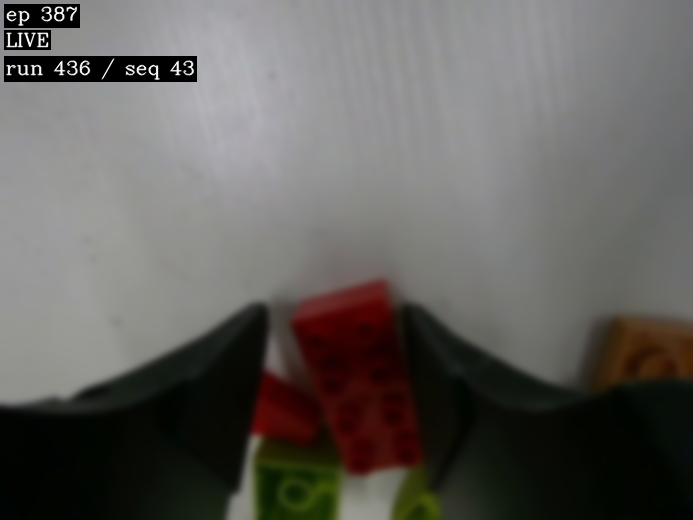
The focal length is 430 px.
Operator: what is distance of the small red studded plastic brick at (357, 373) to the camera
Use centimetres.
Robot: 13.9
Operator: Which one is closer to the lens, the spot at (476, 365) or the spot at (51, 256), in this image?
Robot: spot at (476, 365)
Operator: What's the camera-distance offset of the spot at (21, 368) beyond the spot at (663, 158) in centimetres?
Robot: 4.8
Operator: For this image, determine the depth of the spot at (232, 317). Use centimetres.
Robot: 12.7
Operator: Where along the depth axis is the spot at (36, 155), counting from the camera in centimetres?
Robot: 14.7
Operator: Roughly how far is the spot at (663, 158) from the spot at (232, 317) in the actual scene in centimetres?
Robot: 13.9
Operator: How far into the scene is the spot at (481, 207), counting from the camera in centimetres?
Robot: 13.7
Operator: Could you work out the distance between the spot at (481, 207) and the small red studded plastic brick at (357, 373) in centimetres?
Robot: 6.7
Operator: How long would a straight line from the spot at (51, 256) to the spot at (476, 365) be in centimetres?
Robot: 15.7
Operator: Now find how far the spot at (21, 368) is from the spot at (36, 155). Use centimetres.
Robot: 9.1
